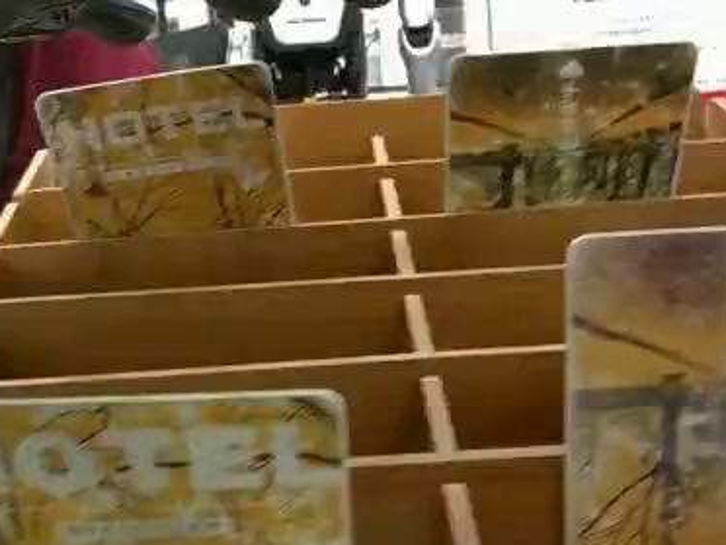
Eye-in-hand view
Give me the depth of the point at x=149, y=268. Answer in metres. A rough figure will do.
0.17 metres
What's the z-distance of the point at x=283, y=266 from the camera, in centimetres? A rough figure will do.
17 centimetres
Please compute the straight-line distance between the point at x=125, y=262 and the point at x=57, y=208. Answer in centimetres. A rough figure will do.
3 centimetres
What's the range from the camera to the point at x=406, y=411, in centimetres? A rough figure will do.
13 centimetres
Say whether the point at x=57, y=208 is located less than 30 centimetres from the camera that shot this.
Yes
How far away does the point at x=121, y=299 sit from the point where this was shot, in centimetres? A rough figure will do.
15 centimetres
